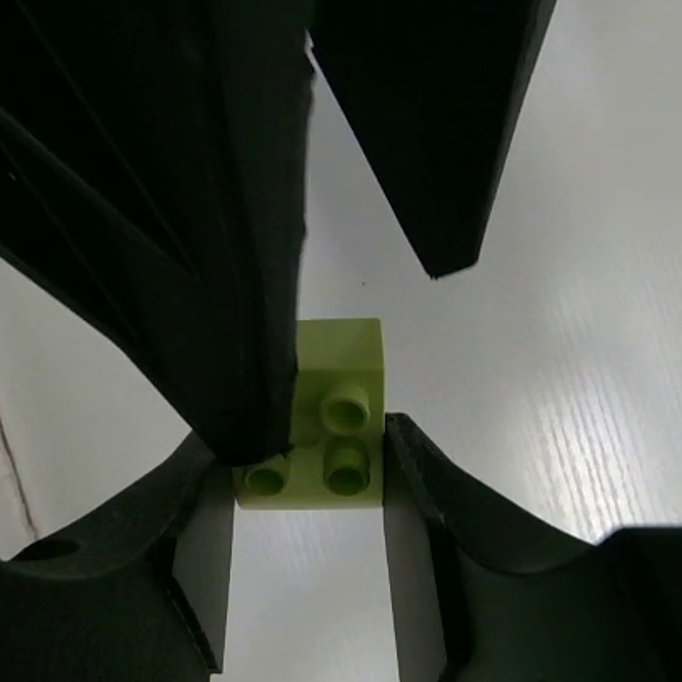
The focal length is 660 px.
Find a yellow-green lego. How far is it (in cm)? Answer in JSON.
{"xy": [330, 469], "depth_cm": 12.6}
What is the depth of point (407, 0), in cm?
13.1
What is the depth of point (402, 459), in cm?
11.2
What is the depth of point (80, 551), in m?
0.072
